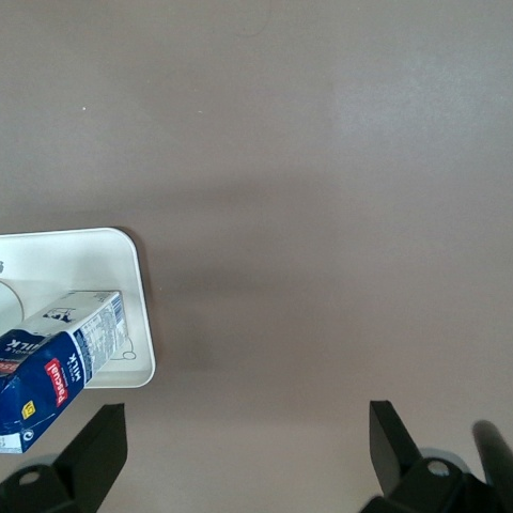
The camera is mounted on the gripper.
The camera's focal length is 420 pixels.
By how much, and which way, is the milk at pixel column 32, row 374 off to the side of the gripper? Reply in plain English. For the milk at pixel column 32, row 374: 205 millimeters left.
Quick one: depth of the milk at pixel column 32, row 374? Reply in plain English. The milk at pixel column 32, row 374 sits about 368 millimeters away.
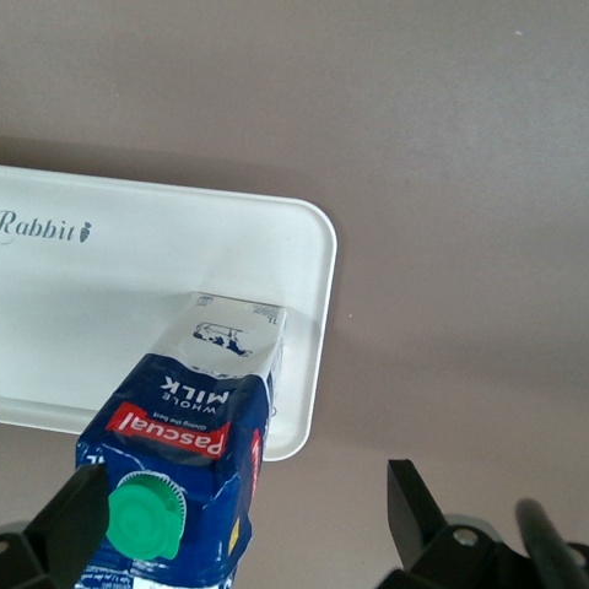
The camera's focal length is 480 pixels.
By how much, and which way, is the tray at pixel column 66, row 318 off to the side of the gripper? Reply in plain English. For the tray at pixel column 66, row 318: 160 millimeters left.
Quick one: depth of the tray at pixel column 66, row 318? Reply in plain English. The tray at pixel column 66, row 318 sits about 386 millimeters away.
